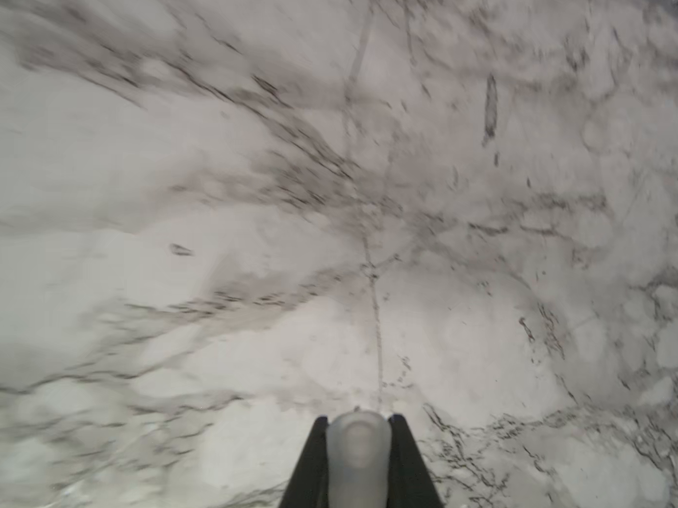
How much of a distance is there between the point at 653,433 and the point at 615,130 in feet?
0.733

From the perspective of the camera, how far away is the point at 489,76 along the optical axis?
0.215 m

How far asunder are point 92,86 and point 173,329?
11.3 centimetres

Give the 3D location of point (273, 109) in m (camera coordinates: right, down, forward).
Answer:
(-0.035, -0.073, 0.181)

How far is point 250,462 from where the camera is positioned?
0.561 ft

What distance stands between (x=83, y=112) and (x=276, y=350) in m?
0.139

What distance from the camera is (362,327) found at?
0.615ft

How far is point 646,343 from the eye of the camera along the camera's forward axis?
0.791 feet

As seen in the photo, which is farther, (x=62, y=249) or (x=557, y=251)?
(x=557, y=251)

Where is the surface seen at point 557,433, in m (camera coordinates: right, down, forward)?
(0.151, 0.116, 0.217)

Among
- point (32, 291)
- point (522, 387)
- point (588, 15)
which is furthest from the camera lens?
point (588, 15)

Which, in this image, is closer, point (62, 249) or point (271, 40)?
point (62, 249)

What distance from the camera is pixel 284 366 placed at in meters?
0.177

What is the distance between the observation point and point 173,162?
0.168 m

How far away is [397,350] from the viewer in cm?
19.2

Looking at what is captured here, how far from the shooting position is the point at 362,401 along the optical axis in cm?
18.6

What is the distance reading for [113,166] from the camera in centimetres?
16.3

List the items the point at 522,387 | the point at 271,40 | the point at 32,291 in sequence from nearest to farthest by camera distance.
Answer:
the point at 32,291 → the point at 271,40 → the point at 522,387

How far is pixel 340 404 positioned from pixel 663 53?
37.2 centimetres

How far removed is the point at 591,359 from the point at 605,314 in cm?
3.4

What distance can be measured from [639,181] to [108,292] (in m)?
0.365

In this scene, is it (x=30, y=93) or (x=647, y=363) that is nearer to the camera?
(x=30, y=93)

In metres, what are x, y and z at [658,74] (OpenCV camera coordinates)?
(0.271, -0.141, 0.257)
